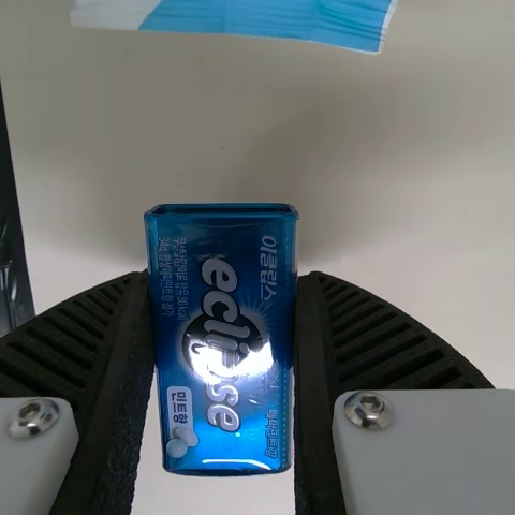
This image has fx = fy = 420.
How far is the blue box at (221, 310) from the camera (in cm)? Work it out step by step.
Real span ≈ 7.4 cm
Edges: (221, 204), (221, 475)
Span in the image = 475 - 204 = 271 px
Depth = focal length · real span / span in the image = 420 · 7.4 / 271 = 11.5 cm
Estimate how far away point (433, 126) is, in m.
0.149
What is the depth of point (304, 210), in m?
0.154
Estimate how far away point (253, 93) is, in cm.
14.5
